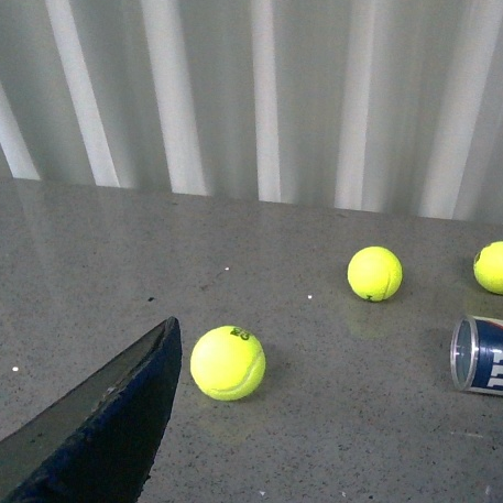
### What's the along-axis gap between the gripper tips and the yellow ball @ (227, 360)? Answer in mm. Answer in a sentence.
The forward offset of the yellow ball @ (227, 360) from the gripper's fingertips along the gripper's pointing direction is 197 mm.

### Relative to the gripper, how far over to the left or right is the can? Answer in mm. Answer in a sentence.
The side-to-side move that centers the gripper on the can is 149 mm to the right.

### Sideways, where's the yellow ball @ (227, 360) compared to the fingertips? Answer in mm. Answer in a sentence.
Seen from the wrist camera, the yellow ball @ (227, 360) is offset from the fingertips by 84 mm to the left.

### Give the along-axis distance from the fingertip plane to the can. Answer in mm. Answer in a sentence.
Along the gripper's pointing direction, the can lies ahead of the fingertips by 208 mm.

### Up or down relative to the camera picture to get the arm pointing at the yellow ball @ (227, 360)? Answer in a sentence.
To face the yellow ball @ (227, 360) head-on, the arm should shift in its camera frame down.

